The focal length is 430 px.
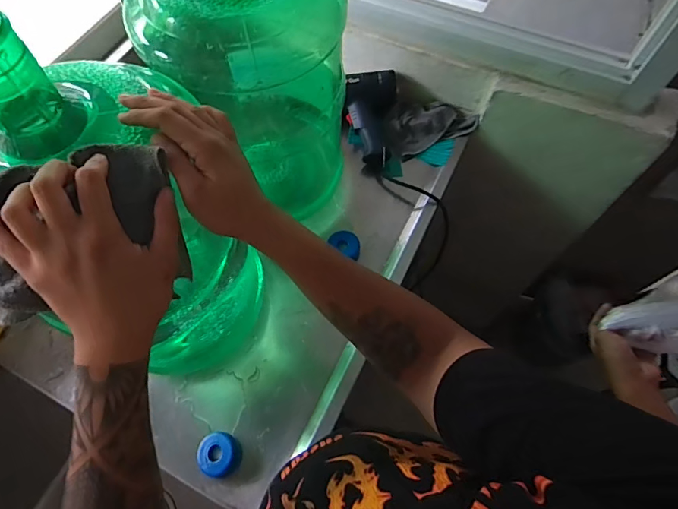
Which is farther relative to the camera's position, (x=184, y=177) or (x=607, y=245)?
(x=607, y=245)

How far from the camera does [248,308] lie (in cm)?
65.8

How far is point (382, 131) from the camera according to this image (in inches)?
31.36

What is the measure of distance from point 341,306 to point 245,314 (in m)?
0.30

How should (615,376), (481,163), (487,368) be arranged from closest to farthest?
(487,368), (615,376), (481,163)

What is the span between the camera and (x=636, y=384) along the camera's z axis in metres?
0.56

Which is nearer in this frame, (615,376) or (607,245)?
(615,376)

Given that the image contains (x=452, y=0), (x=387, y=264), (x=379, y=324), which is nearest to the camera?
(x=379, y=324)

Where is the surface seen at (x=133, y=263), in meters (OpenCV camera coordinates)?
(-0.156, 0.007, 0.319)

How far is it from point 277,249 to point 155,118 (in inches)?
5.81

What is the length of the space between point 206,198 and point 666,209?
103.5 cm

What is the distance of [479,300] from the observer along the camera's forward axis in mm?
1273

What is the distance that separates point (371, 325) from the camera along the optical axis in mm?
402

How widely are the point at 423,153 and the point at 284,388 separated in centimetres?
49.0

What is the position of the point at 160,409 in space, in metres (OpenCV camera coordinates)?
(-0.259, 0.225, 0.612)

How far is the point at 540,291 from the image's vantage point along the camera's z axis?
48.99 inches

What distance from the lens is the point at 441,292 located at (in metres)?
1.31

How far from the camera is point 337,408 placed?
0.61 m

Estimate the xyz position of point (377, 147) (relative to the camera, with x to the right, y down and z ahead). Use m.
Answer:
(0.070, -0.196, 0.790)

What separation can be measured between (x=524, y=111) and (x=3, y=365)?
0.98 metres

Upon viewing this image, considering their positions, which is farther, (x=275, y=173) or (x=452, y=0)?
(x=452, y=0)

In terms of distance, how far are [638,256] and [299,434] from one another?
98.3cm

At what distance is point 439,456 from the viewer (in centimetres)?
41.7
